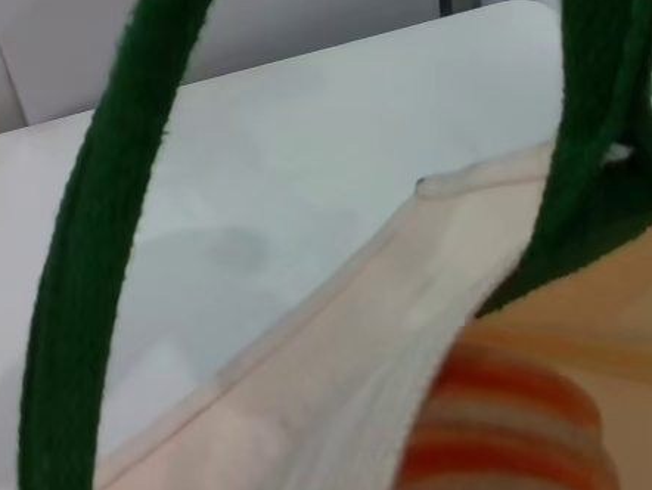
Operator: Do you think pixel (275, 76) or pixel (363, 185) is closer to the camera?
Robot: Pixel (363, 185).
Operator: What is the distance between the camera and pixel (30, 195)?
Robot: 588 mm.
Operator: Estimate the real-world distance between pixel (275, 76) and pixel (309, 118).
Robot: 76 mm.
Operator: Report the point-to-point distance between pixel (363, 185) and pixel (19, 229).
Robot: 219 mm.
